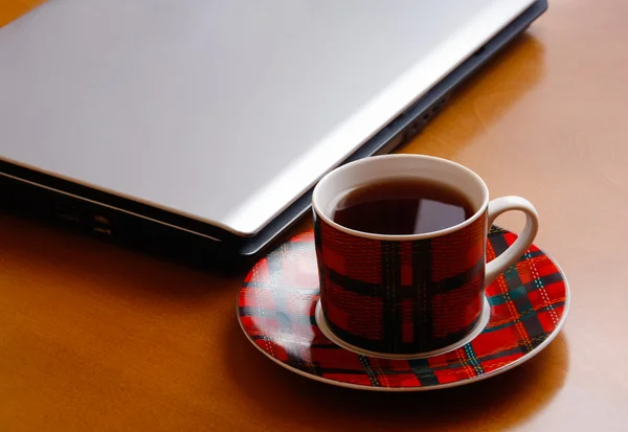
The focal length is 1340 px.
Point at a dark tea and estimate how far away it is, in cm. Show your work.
Pixel: (402, 207)
Endpoints: (334, 209), (470, 205)
Size in the image = √((470 − 334)² + (209 − 205)²) = 136 px
True size ≈ 5.9 cm
Distance from the camera = focal length × true size / size in the image = 1340 × 5.9 / 136 = 58.1 cm
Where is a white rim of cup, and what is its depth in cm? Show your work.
Pixel: (398, 236)
Endpoints: (312, 199), (488, 199)
Size in the image = 488 − 312 = 176 px
True size ≈ 7.6 cm
Distance from the camera = focal length × true size / size in the image = 1340 × 7.6 / 176 = 57.9 cm
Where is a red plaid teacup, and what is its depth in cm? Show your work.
Pixel: (408, 266)
Endpoints: (322, 310), (523, 199)
Size in the image = √((523 − 322)² + (310 − 199)²) = 230 px
True size ≈ 9.7 cm
Distance from the camera = focal length × true size / size in the image = 1340 × 9.7 / 230 = 56.5 cm
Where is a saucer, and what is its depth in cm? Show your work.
Pixel: (338, 365)
Endpoints: (241, 324), (564, 318)
Size in the image = √((564 − 241)² + (324 − 318)²) = 323 px
True size ≈ 14.1 cm
Distance from the camera = focal length × true size / size in the image = 1340 × 14.1 / 323 = 58.5 cm
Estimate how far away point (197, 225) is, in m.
0.612
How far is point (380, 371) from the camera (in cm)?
55.7
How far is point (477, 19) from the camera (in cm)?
77.9
